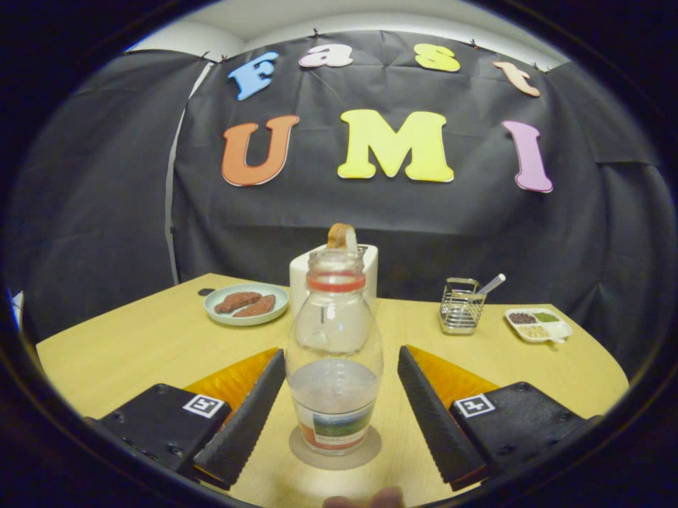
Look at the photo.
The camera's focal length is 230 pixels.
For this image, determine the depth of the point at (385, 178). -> 62.1 centimetres
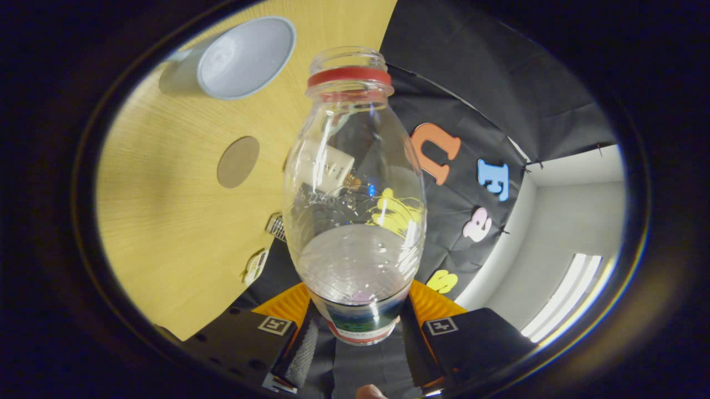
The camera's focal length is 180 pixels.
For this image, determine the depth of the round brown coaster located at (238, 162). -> 26.4 centimetres
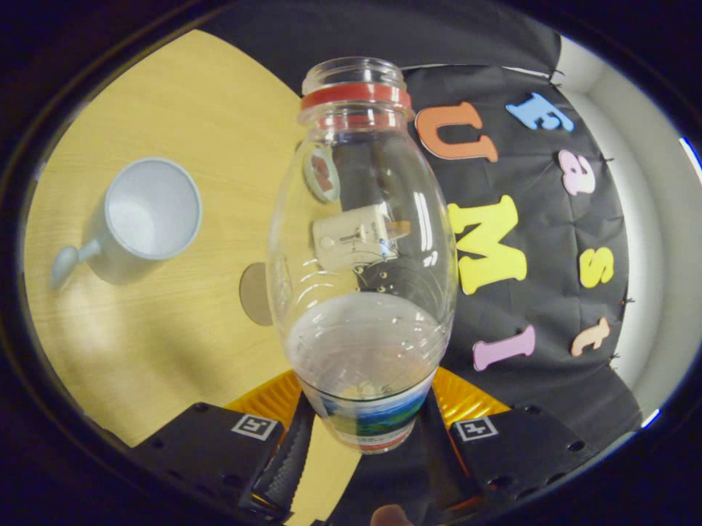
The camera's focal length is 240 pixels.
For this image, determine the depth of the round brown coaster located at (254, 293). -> 34.9 centimetres
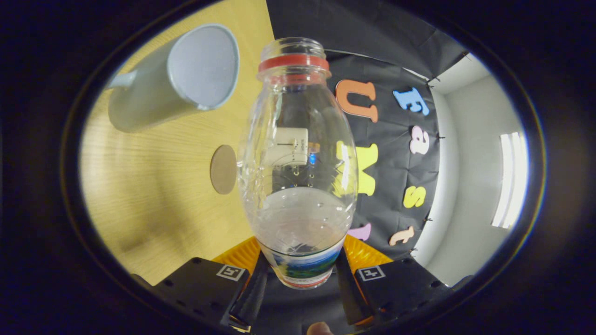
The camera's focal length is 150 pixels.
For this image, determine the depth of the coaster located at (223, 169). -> 27.4 centimetres
